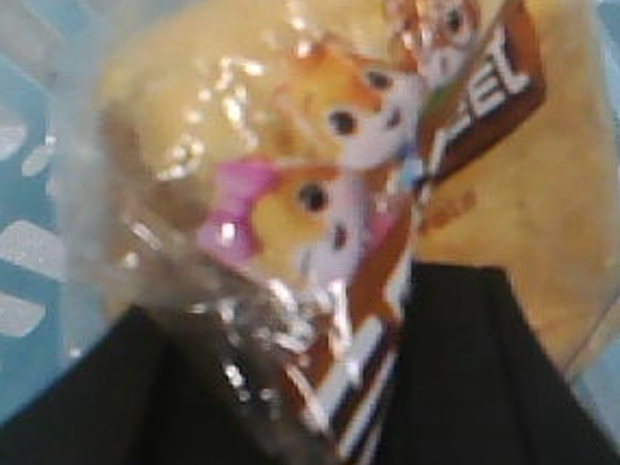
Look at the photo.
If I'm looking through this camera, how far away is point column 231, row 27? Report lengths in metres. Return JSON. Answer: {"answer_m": 0.108}
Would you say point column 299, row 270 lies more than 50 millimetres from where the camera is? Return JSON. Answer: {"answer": true}
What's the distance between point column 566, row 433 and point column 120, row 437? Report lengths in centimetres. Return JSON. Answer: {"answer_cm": 3.5}
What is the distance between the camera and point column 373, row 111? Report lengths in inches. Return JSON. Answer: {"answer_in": 4.2}
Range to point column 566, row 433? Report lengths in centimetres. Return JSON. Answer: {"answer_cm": 8.8}
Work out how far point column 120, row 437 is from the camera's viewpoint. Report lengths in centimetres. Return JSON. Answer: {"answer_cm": 8.2}
